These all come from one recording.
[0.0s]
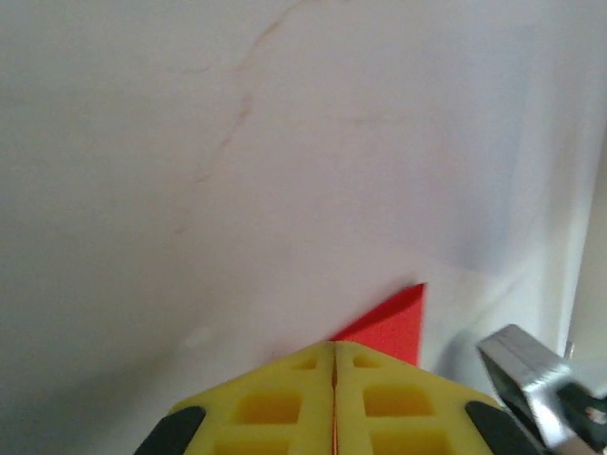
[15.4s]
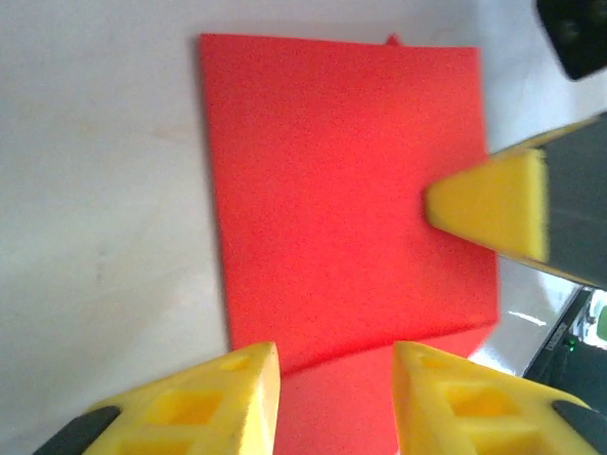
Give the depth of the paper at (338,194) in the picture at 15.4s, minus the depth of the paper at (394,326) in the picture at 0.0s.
-3.0 centimetres.

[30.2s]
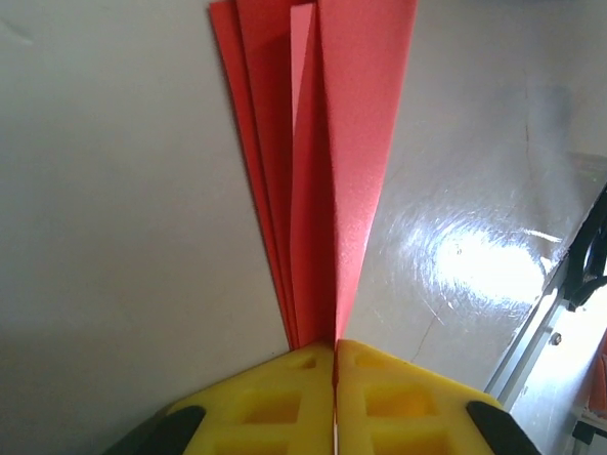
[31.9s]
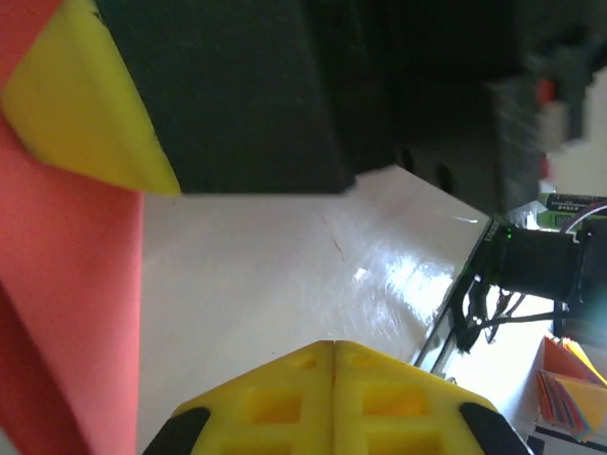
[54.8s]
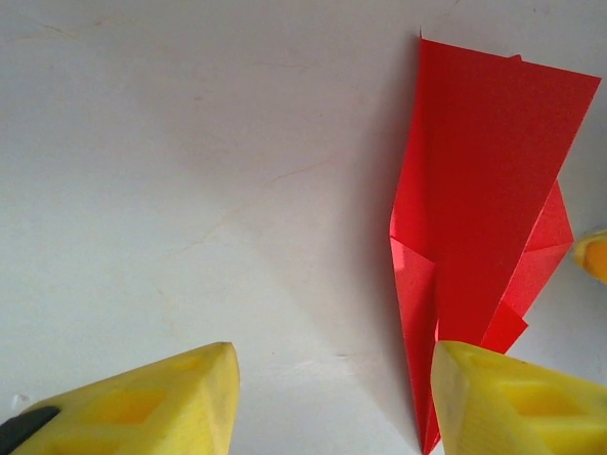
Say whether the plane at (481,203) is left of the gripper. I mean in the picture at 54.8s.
No.

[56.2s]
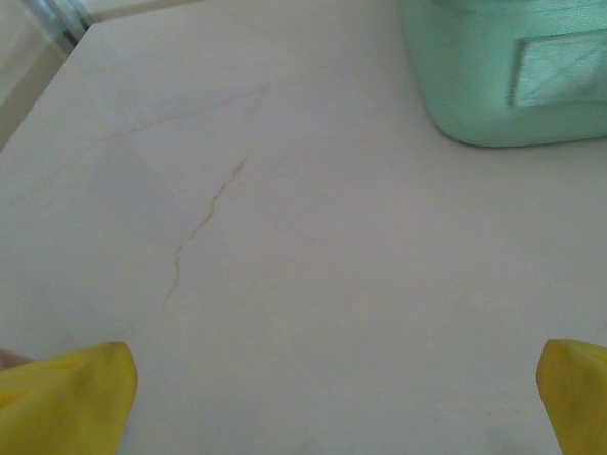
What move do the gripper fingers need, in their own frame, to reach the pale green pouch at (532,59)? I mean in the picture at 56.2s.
Right: 8.0 centimetres, up: 5.8 centimetres and forward: 10.3 centimetres.

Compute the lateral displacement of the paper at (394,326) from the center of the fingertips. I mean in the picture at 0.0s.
Right: 2.5 centimetres.

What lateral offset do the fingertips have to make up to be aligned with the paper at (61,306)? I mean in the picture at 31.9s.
Left: 6.8 centimetres.

